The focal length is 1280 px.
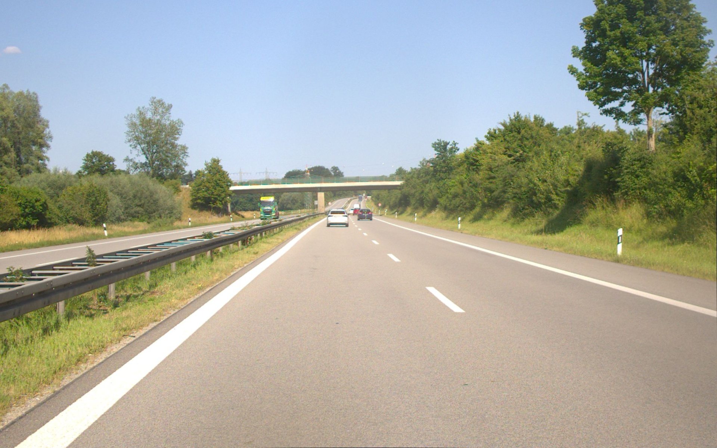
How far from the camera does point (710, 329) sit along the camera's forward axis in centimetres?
1612

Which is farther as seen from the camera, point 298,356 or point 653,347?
point 653,347

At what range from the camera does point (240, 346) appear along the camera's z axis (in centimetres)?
1382

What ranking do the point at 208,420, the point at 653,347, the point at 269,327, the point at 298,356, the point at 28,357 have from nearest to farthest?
the point at 208,420
the point at 28,357
the point at 298,356
the point at 653,347
the point at 269,327

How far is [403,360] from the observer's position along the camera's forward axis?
12.7 m

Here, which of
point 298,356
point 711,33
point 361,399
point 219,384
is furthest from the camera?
point 711,33

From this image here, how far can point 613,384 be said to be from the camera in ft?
36.4

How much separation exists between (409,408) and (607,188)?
5253 centimetres

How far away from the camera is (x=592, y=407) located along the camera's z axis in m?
9.74

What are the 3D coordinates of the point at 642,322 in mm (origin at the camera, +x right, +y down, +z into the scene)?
(3828, 1373, 17128)

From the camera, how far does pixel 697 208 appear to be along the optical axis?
4592 cm

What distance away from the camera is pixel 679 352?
1344cm

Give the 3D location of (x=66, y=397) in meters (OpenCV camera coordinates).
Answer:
(-2.30, 1.40, 10.13)

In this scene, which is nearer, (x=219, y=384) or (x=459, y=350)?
(x=219, y=384)

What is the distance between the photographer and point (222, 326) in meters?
16.0

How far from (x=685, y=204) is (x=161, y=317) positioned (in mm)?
33771

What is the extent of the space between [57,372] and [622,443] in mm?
5274

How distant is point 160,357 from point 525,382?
3.78 metres

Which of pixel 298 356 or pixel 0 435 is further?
pixel 298 356

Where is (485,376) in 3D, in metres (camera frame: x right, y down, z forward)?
(1.16, 1.41, 11.52)

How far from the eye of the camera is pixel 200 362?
12378 mm

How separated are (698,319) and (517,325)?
2.95 m

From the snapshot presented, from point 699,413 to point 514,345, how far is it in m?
4.66
